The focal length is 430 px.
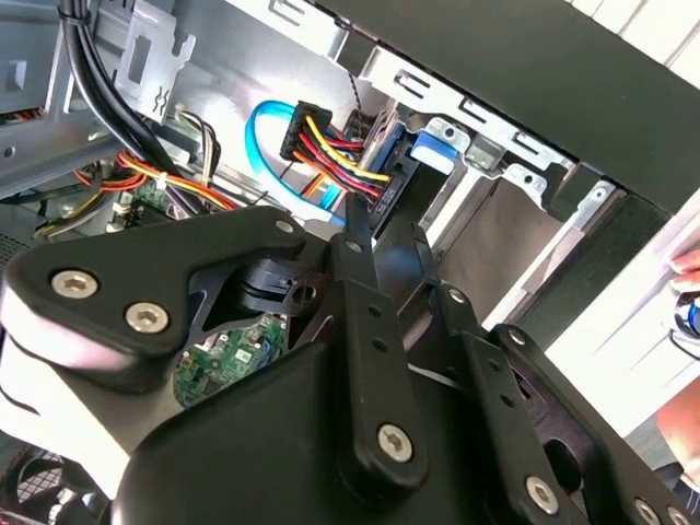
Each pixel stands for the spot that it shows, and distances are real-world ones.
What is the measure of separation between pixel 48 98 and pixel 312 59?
0.16 meters

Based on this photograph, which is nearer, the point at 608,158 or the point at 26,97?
the point at 608,158

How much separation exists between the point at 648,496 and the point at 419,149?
0.12 meters

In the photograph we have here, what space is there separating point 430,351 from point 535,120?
0.08m

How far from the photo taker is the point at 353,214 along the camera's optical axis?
0.454ft

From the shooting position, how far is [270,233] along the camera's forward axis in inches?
4.16

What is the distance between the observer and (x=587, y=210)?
15.9 centimetres

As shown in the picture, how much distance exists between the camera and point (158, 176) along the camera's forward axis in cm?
23.6

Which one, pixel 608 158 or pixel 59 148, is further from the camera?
pixel 59 148

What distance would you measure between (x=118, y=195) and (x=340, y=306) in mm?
306

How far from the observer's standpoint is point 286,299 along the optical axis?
0.11 metres

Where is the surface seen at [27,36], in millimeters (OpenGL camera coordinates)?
(-180, 125, -240)

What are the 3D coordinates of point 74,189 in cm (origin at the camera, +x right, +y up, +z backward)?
(-20.5, 5.3, -32.1)

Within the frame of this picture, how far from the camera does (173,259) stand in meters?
0.08

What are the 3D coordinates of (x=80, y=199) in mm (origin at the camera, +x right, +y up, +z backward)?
(-213, 48, -340)

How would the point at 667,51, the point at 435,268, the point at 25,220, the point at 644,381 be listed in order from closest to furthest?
the point at 435,268
the point at 667,51
the point at 25,220
the point at 644,381

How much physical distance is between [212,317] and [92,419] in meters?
0.04

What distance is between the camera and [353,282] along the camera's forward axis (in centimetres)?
10.1

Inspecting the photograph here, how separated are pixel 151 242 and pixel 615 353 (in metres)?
0.42

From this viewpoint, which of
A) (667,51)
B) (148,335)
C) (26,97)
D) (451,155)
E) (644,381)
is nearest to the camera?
(148,335)

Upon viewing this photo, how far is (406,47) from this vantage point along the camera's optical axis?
13.5 centimetres

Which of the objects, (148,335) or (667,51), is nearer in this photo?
(148,335)

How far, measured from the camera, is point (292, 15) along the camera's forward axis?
13.7 centimetres
